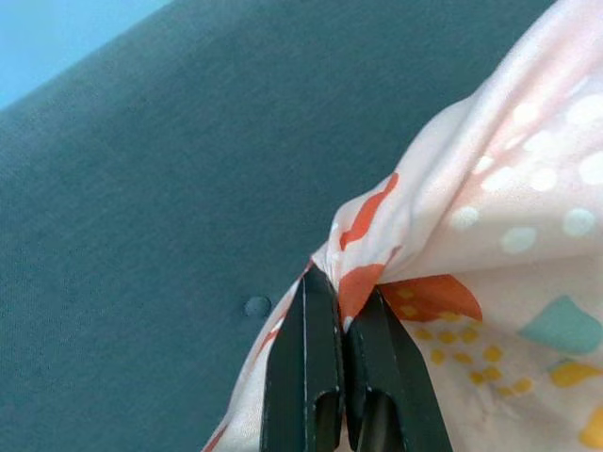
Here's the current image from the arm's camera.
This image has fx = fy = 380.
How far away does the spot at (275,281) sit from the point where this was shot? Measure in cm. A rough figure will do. Its depth is about 35 cm.
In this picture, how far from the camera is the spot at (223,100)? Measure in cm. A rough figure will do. About 28 cm.
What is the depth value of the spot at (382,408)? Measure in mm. I'd estimate 68 mm.
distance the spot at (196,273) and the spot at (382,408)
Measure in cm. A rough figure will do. Best guess: 27 cm.
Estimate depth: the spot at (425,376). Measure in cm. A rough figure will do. It's 7 cm away.
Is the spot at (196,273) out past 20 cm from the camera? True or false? true
